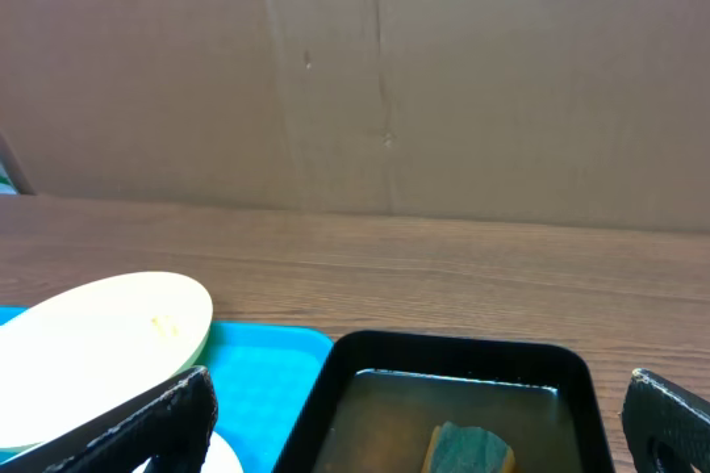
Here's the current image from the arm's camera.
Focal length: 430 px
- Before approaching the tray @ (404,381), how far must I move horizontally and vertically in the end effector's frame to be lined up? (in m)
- 0.011 metres left / 0.177 metres down
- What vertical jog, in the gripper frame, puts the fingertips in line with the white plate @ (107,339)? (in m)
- 0.172 metres down
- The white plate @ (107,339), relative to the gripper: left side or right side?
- left
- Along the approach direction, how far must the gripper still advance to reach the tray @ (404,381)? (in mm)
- 190 millimetres
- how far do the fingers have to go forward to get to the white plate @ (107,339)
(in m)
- 0.232 metres
